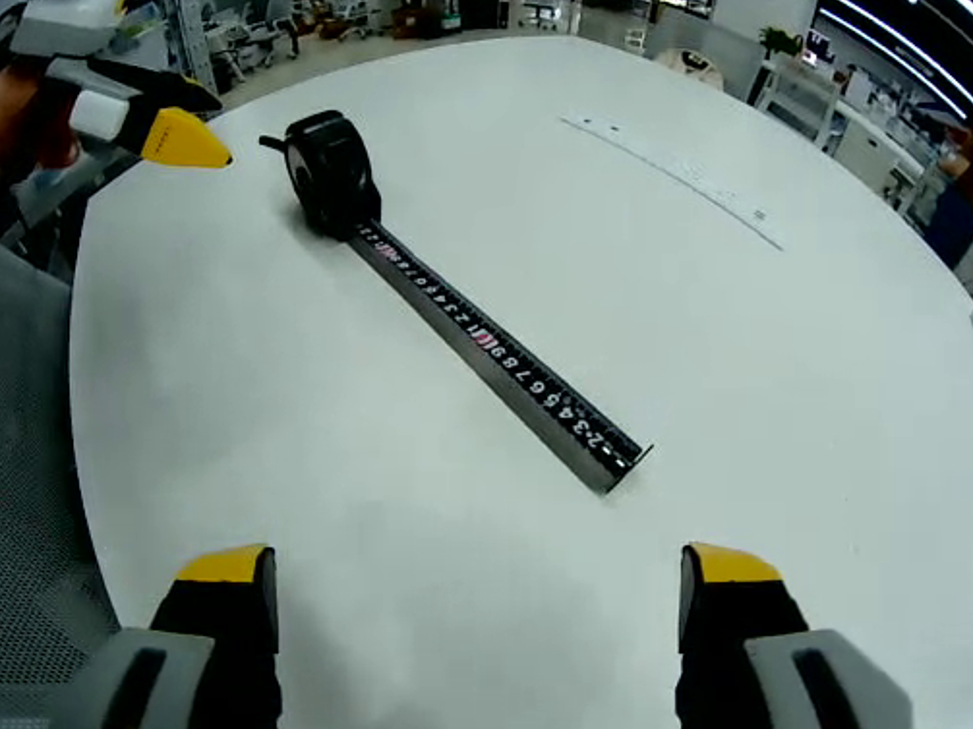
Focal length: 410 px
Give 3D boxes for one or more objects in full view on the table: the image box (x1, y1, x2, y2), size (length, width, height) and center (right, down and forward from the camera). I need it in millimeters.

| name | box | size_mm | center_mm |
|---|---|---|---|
| black tape measure | [261, 110, 646, 493] | [300, 47, 79] | [-34, -59, 217] |

